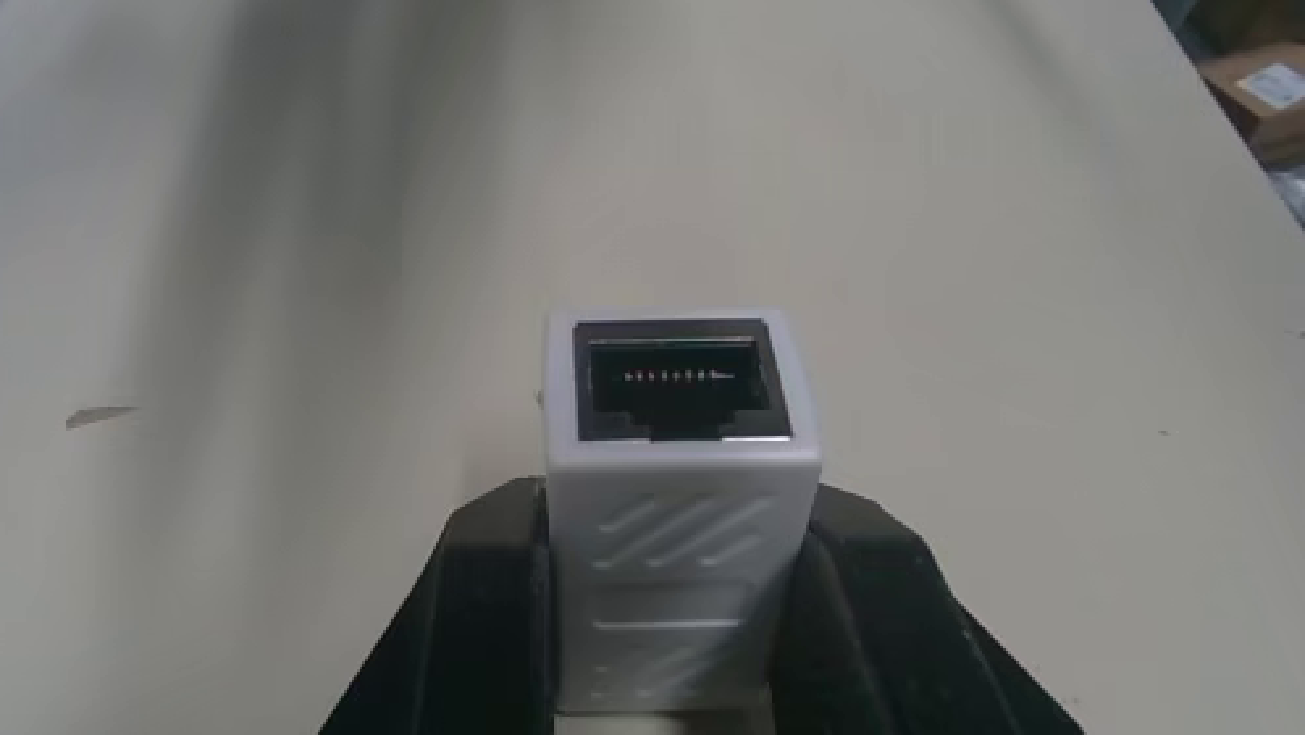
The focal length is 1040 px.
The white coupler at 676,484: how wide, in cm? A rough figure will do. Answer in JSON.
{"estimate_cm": 2}
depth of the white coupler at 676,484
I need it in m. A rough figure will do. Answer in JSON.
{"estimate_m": 0.08}
